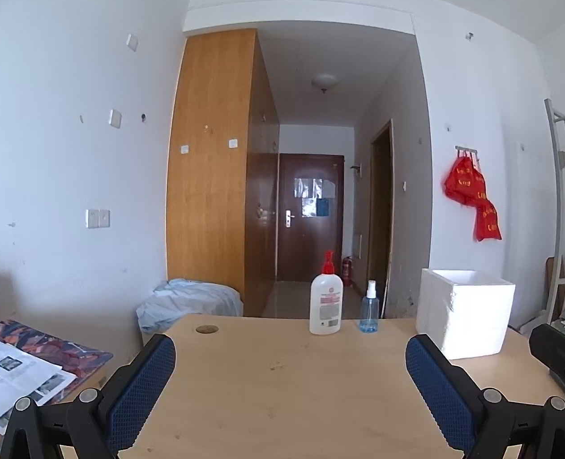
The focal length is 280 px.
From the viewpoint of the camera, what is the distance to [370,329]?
0.623 meters

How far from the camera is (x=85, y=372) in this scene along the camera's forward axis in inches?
14.07

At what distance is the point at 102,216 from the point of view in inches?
45.59

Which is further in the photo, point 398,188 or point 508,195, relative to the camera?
point 398,188

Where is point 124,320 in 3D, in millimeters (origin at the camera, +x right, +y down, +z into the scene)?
(-898, 489, 1306)

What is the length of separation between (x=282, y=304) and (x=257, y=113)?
6.986 feet

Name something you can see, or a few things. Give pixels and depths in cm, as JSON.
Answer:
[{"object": "white foam box", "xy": [465, 311], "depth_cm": 43.1}, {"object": "small blue spray bottle", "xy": [369, 309], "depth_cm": 62.5}, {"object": "wooden table", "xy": [288, 392], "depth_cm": 38.2}]

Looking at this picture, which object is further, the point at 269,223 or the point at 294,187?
the point at 294,187

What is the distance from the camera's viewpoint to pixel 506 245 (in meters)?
1.616

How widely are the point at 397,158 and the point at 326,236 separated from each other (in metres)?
2.162

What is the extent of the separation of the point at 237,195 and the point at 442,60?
75.39 inches

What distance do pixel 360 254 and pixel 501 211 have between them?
86.51 inches

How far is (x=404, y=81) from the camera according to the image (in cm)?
200.2

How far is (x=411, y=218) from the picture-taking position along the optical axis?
201.1 cm

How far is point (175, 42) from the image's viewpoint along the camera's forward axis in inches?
64.93

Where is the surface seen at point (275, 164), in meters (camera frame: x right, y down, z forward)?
(-0.101, -0.931, 3.877)

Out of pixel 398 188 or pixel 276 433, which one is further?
pixel 398 188

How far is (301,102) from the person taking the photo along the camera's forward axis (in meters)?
3.407
